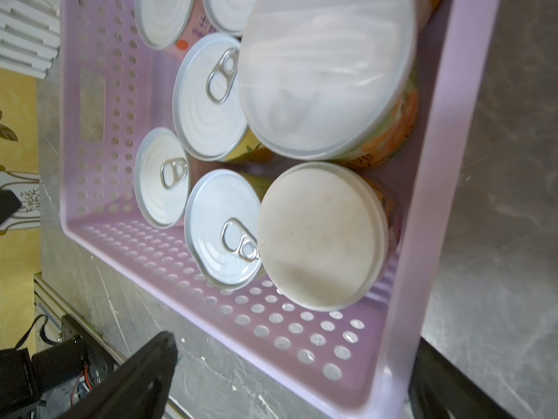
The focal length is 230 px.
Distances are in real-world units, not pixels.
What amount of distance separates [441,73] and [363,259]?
0.225ft

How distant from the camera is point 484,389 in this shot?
0.14 metres

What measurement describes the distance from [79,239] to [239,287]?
18.4 cm

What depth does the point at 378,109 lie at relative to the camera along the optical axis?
0.283 feet

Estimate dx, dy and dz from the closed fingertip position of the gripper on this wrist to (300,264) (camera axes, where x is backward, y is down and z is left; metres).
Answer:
(-0.024, -0.025, -0.009)

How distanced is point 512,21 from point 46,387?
2.177 feet

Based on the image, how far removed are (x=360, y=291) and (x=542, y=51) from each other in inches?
6.03

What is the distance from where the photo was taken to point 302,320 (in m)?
0.14

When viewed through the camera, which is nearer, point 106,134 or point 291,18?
point 291,18

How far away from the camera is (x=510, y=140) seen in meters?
0.13

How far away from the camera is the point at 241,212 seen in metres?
0.15

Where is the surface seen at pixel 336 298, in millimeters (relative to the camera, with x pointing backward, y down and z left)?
(-109, 39, -27)

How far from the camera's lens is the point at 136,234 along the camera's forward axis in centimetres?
24.0

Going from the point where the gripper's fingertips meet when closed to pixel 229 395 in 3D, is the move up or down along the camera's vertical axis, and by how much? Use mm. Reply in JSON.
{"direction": "down", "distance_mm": 137}

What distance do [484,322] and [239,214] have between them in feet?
0.53

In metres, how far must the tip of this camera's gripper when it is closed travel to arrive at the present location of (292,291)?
0.03

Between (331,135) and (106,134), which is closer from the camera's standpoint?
(331,135)

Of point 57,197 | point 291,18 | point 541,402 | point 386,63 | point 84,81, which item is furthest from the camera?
point 57,197

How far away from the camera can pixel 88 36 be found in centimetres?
23.9

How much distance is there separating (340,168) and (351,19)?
0.05 m

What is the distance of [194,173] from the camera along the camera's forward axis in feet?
0.60

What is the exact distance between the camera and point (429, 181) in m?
0.08

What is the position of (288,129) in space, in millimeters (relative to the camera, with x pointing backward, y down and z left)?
(-110, -35, -5)

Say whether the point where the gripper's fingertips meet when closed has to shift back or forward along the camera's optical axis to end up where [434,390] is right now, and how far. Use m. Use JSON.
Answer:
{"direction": "back", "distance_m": 0.021}

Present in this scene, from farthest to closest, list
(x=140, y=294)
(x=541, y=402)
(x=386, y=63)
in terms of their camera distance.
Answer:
1. (x=140, y=294)
2. (x=541, y=402)
3. (x=386, y=63)

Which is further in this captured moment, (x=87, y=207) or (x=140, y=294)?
(x=140, y=294)

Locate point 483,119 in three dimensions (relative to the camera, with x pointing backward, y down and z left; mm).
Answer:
(-136, -49, -120)
